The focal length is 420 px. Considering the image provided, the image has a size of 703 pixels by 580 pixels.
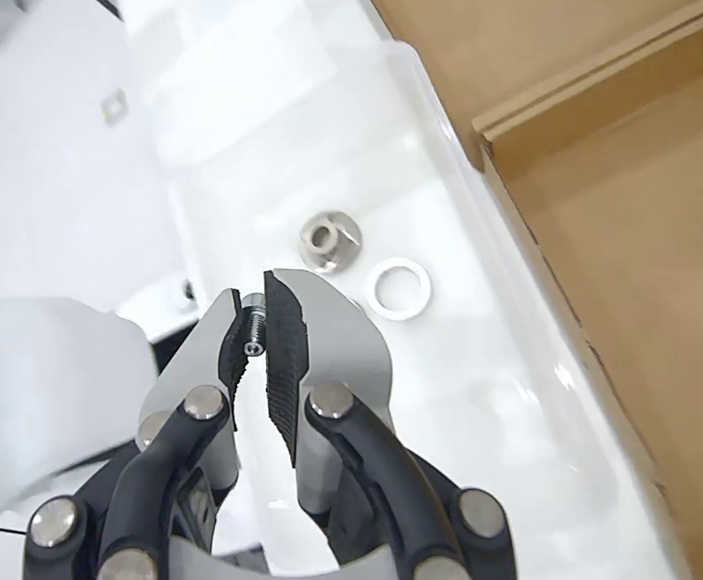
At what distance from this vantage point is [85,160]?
1.502 metres

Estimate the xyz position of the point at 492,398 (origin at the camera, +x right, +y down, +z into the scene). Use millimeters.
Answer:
(98, 80, 313)

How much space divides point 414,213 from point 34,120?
215.6 cm

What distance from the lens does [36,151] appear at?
168.3 cm

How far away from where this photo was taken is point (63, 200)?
1536 mm

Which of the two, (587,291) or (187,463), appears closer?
(187,463)

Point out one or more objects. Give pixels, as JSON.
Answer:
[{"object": "small bolt", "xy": [255, 329]}]

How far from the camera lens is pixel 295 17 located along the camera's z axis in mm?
426

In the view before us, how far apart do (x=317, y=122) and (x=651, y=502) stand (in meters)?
0.326

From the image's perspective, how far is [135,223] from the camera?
52.54 inches

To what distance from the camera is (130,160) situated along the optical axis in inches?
54.34

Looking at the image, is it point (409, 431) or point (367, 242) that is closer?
point (409, 431)

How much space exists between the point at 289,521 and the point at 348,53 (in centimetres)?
43.1

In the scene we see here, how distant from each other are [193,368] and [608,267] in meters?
0.296

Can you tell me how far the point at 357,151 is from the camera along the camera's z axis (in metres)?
0.377

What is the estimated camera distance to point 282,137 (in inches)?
12.54

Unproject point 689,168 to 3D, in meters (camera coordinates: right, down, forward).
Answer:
(0.220, -0.079, 0.294)

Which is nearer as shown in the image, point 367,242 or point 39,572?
point 39,572
